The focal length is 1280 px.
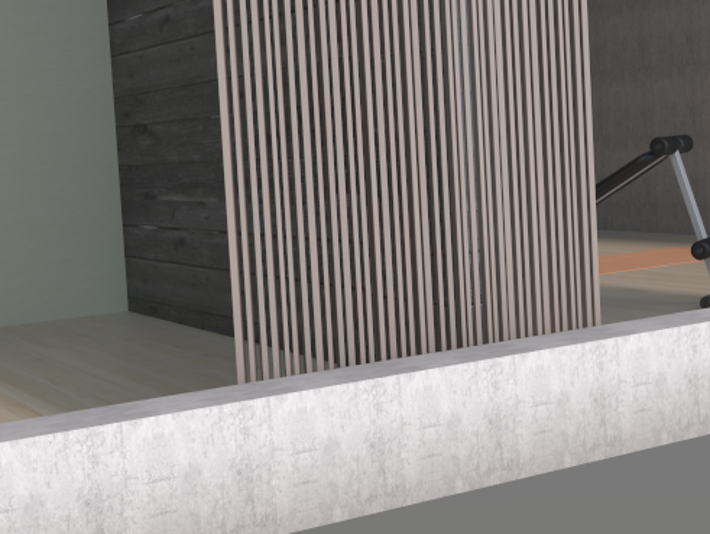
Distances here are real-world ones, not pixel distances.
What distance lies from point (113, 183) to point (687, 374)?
12.4 ft

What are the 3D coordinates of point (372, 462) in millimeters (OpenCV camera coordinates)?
(41, 448, 2966)

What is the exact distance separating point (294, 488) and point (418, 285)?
651mm

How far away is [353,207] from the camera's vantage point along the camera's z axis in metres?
3.14

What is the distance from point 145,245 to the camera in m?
6.29

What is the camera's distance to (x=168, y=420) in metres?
2.71

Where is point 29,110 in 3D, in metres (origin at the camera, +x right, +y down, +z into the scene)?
(-1.57, -0.76, 6.28)

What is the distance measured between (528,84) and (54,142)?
3547mm

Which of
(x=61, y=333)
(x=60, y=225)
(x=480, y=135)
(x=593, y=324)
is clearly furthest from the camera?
(x=60, y=225)

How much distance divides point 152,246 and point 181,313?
0.43 meters

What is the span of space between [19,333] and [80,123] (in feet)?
3.63

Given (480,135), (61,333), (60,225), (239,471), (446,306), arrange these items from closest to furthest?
(239,471) < (480,135) < (446,306) < (61,333) < (60,225)

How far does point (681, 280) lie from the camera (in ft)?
21.3

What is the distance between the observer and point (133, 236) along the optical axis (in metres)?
6.42

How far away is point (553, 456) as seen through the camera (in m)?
3.23

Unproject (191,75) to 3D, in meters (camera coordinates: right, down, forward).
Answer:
(-0.71, -0.83, 5.59)

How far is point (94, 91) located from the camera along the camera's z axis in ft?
21.1

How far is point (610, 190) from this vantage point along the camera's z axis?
575 cm

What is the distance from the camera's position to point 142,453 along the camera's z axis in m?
2.69

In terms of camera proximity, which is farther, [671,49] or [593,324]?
[671,49]

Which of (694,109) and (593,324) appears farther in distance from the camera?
(694,109)

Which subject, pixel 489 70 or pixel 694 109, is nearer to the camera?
pixel 489 70

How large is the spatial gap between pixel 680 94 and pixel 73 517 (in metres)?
7.14
